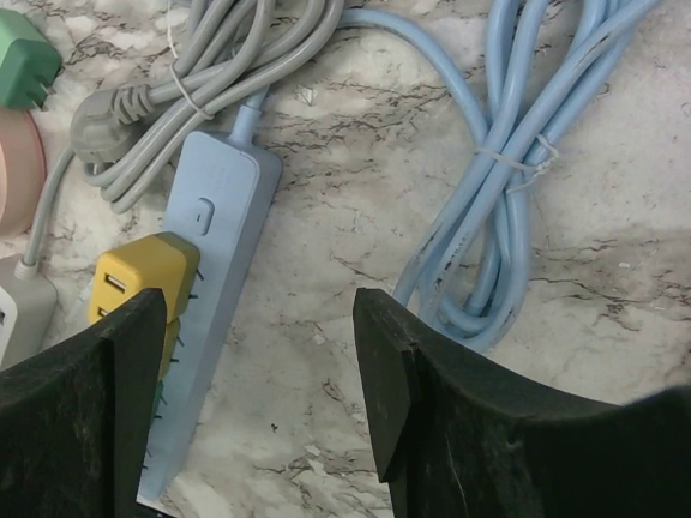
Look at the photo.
Q1. If this photo were printed on thin paper and viewed through the back against a light, would the yellow plug at pixel x=137, y=271 appear to the right or left of the pink round hub at pixel x=7, y=163?
A: left
B: right
A1. A

Q2. Nudging the pink round hub at pixel x=7, y=163 so it sits nearer the image's vertical centre line means moving it which way, right or left?
A: right
B: left
A2. A

Q3. In pixel coordinates where y counts downward from the top row, which of the yellow plug at pixel x=137, y=271 or the pink round hub at pixel x=7, y=163 has the smaller y value?
A: the yellow plug
B: the pink round hub
A3. B

Q4. To measure how far the yellow plug at pixel x=137, y=271 is from the gripper, holding the tape's zero end at the yellow plug at pixel x=137, y=271, which way would the tape run as seen from the camera, right or left?
A: left
B: right
A4. B

Q5. After mirroring the image top-to-bottom, which would appear higher, the yellow plug at pixel x=137, y=271 or the pink round hub at pixel x=7, y=163?
A: the pink round hub
B: the yellow plug
A5. B

